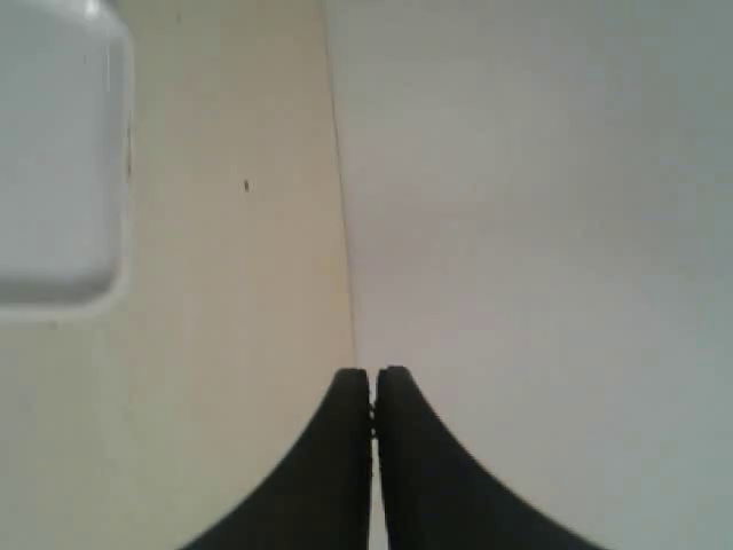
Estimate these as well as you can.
Along the approach direction, how far is the white tray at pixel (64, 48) past the fingertips?
23.5cm.
how far up or down should you move the gripper, in its own frame, to line up on the white tray?
Up 6.9cm.
What lateral offset do the fingertips have to make up to be aligned with the white tray?
Left 16.4cm.
